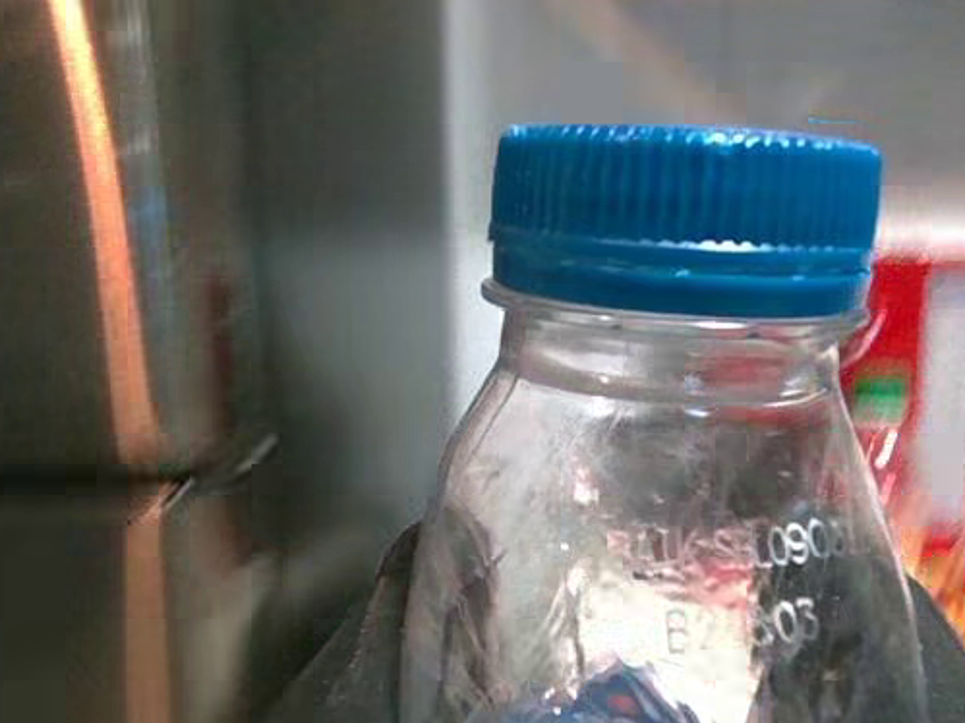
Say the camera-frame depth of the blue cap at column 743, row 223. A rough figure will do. 6 centimetres
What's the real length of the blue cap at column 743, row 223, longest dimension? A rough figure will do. 3 centimetres
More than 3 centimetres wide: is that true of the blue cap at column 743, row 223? no
